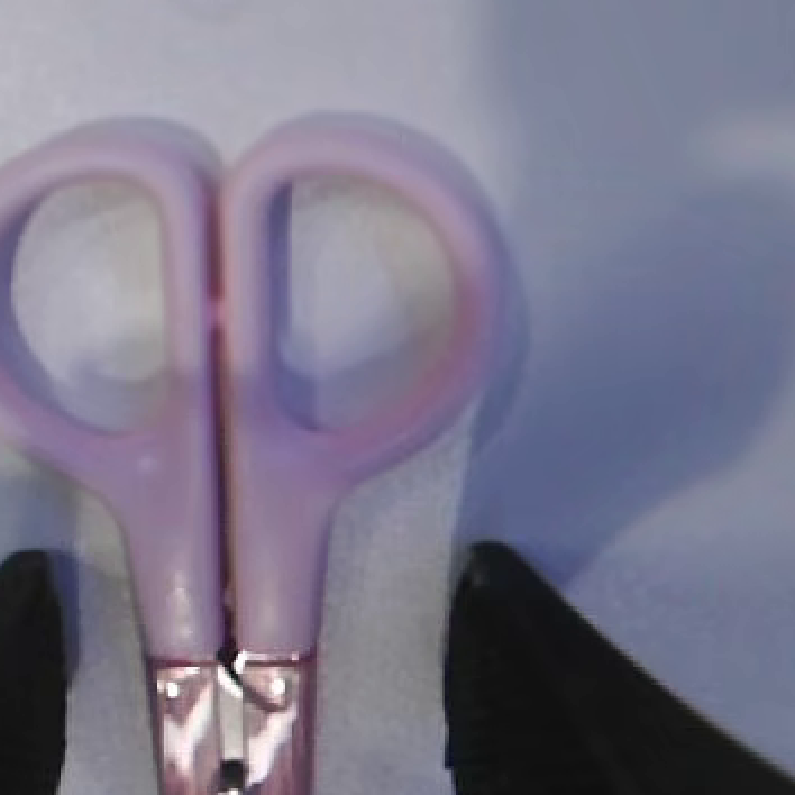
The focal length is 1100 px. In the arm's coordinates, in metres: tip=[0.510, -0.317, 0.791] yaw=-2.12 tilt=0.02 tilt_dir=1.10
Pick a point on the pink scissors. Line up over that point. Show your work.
Pink scissors: at (223, 414)
Where the gripper would land: (250, 580)
Offset right in the image ≈ -0.003 m
Offset up in the image ≈ 0.022 m
Image right, in the arm's axes = (cos(yaw), sin(yaw)) = (cos(-2.12), sin(-2.12)) = (-0.522, -0.853)
Image up, in the arm's axes = (-sin(yaw), cos(yaw)) = (0.853, -0.522)
Move = offset right * image right + offset up * image up = -0.003 * (-0.522, -0.853) + 0.022 * (0.853, -0.522) = (0.020, -0.009) m
Goal = tip + move = (0.510, -0.317) + (0.020, -0.009) = (0.530, -0.326) m
Distance to move = sqrt(0.020^2 + (-0.009)^2) = 0.022 m
Lined up before moving (within 0.02 m)? 0.022 >= 0.02, so no
